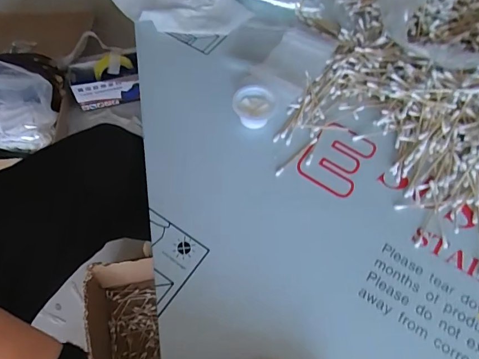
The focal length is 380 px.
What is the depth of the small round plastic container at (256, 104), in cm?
46.9
